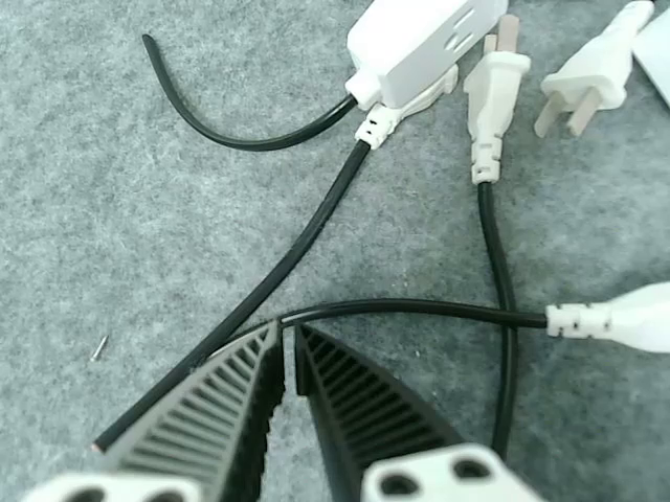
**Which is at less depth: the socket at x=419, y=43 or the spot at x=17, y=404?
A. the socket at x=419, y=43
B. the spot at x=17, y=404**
A

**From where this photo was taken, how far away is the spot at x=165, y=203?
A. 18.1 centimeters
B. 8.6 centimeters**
A

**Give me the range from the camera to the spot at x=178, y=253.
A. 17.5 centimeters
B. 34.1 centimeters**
A

